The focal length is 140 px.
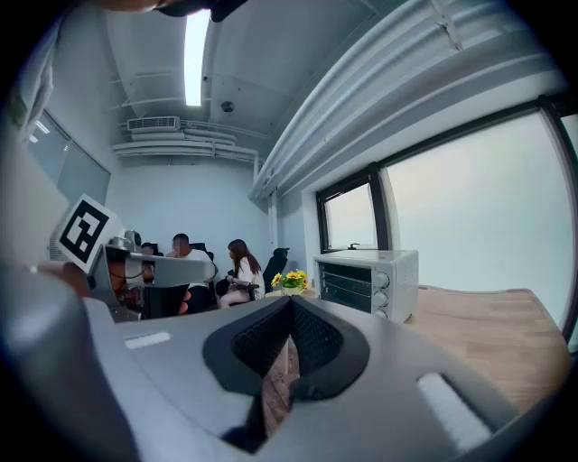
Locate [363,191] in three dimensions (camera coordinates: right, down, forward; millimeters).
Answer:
(769, -391, 1341)

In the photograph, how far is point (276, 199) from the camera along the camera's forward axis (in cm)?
240.7

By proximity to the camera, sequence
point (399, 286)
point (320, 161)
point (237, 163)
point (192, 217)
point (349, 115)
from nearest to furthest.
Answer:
point (399, 286) < point (349, 115) < point (320, 161) < point (192, 217) < point (237, 163)

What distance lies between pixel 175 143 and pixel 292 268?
2.739 m

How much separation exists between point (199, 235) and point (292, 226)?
154.1cm

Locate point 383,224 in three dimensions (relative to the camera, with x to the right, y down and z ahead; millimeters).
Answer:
(813, -34, 1078)

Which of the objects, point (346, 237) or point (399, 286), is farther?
point (346, 237)

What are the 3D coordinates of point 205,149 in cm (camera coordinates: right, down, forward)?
(-144.0, -131.4, 185.8)

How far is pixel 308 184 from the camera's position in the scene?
169.8cm

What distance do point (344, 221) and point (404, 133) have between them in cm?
111.4

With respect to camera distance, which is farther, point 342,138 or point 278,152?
point 278,152

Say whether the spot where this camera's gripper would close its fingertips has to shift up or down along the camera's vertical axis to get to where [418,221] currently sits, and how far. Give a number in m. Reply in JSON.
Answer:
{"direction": "up", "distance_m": 0.106}

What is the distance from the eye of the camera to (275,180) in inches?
75.25

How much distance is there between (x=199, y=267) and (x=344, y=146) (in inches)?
55.65

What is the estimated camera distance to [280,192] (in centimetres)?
238.1

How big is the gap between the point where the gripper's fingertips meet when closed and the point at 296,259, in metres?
1.921

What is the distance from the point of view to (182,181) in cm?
194.6

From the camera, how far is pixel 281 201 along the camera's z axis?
243.7 cm

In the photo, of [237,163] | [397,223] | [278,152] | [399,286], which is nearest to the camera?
[399,286]

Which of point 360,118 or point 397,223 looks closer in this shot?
point 360,118

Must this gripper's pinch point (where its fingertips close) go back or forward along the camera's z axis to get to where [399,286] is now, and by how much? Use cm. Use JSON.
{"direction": "forward", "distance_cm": 22.5}

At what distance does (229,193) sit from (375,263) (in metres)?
2.494

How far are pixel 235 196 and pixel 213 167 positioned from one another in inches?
27.80

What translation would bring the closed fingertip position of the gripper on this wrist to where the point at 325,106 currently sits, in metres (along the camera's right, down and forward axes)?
(0.243, -0.912, 0.645)

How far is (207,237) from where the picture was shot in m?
2.041

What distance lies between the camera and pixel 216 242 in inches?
82.61

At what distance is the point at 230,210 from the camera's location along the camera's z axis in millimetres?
2284
